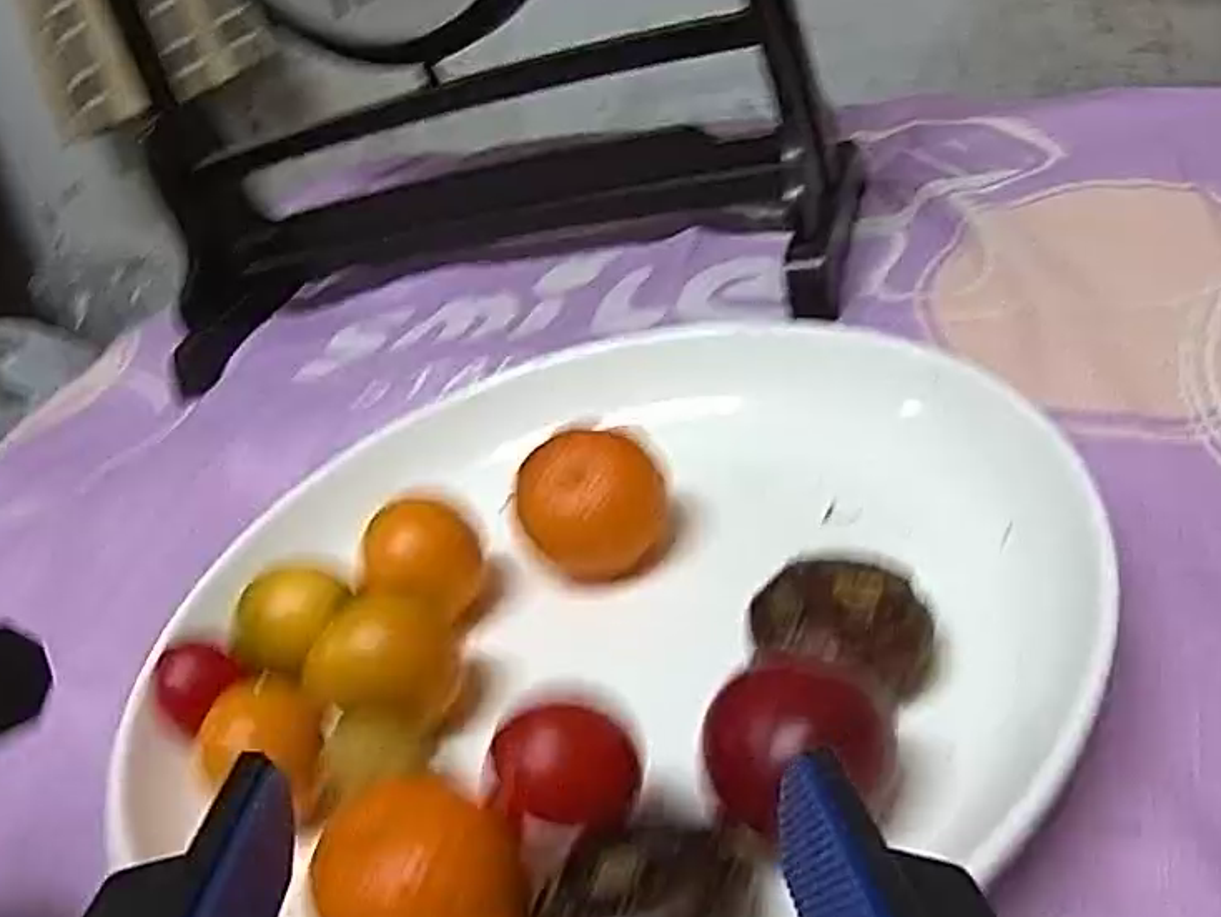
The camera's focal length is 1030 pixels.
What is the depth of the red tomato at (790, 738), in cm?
19.3
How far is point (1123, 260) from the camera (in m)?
0.326
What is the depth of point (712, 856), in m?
0.176
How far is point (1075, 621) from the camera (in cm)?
19.1
